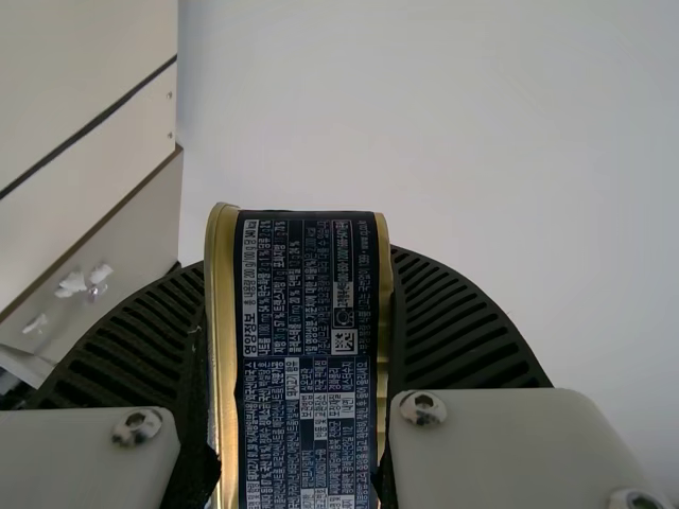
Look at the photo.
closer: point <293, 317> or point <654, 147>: point <293, 317>
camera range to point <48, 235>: 681 mm
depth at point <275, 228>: 106 mm
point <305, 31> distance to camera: 612 mm
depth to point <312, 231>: 107 mm
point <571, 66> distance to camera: 503 mm
